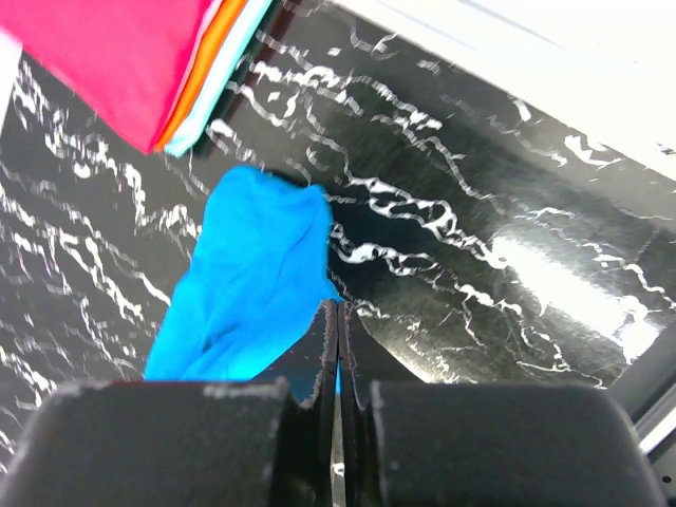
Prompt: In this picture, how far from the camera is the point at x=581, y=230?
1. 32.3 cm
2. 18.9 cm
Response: 1

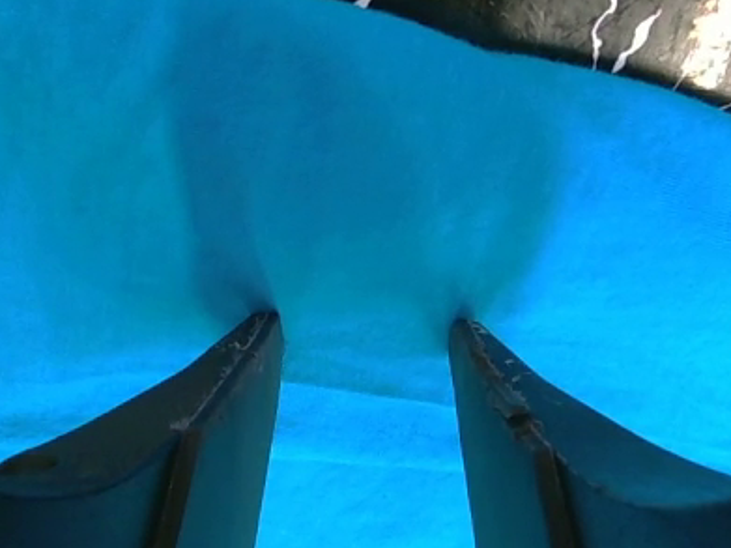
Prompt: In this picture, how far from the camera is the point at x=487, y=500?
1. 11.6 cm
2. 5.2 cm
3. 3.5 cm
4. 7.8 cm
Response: 1

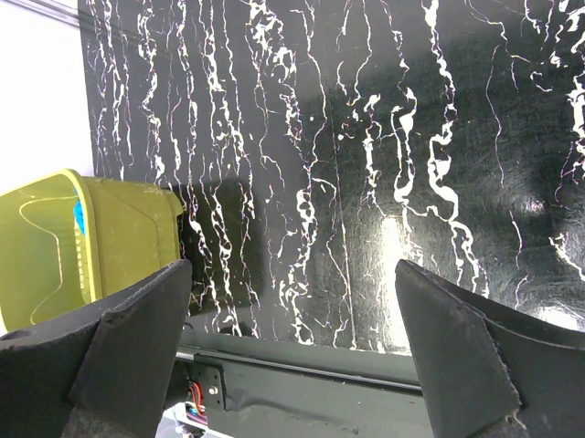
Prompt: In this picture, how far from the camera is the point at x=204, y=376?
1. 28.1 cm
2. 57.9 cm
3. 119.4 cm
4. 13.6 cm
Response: 2

